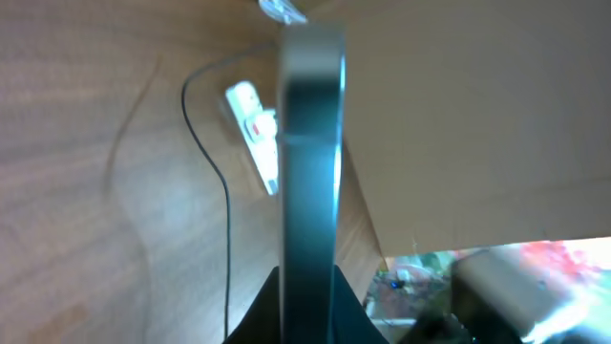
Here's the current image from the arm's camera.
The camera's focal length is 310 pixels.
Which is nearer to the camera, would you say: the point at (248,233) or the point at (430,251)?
point at (248,233)
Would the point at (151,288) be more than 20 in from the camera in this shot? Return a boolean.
False
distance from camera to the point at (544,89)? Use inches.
27.1
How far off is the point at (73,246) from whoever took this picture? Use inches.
11.9
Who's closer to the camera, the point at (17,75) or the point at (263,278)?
point at (17,75)
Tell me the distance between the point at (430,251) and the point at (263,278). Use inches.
23.9
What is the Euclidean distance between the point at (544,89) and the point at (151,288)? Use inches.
33.5
